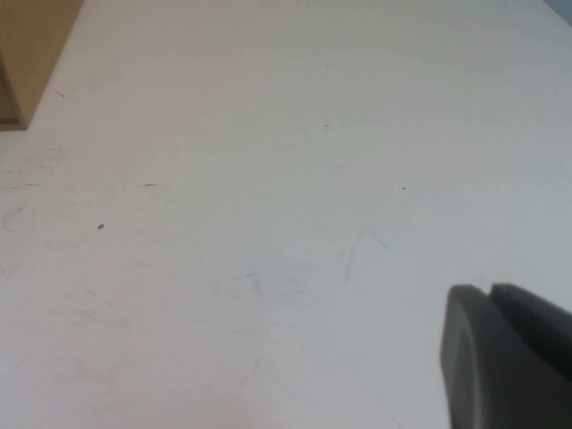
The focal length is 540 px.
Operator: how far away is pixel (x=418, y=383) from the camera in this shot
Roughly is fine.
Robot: 25 centimeters
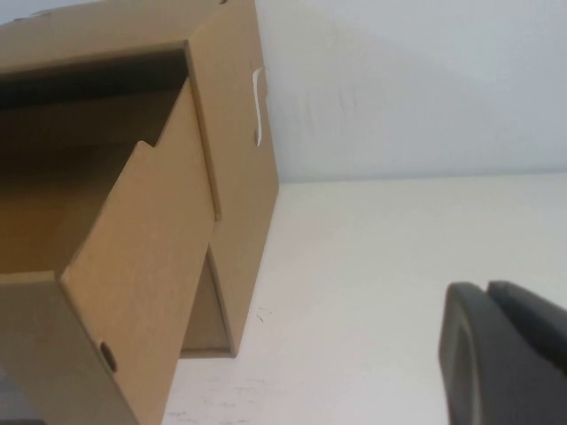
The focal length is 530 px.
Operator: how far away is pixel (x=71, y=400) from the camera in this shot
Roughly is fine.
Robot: 27 centimeters
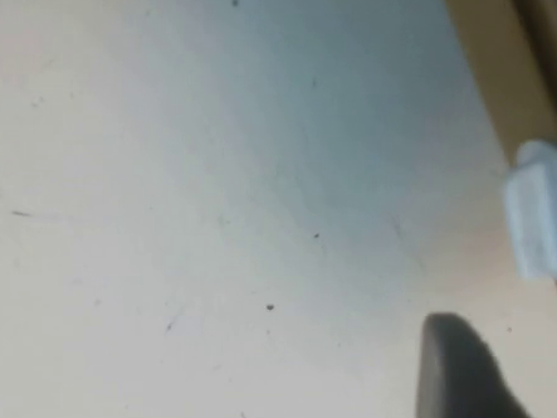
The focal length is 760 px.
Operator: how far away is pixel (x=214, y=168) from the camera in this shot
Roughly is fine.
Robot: 30 centimeters
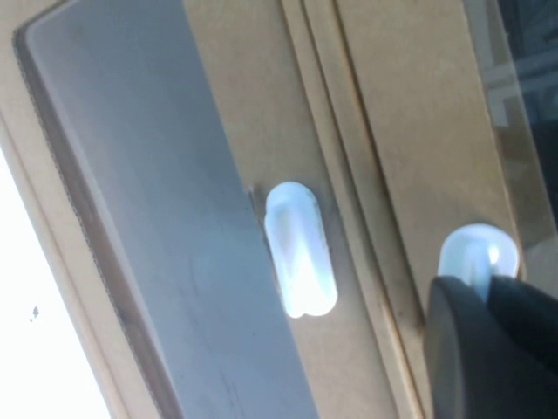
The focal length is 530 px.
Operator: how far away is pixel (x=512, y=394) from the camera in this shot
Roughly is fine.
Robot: 7 centimeters
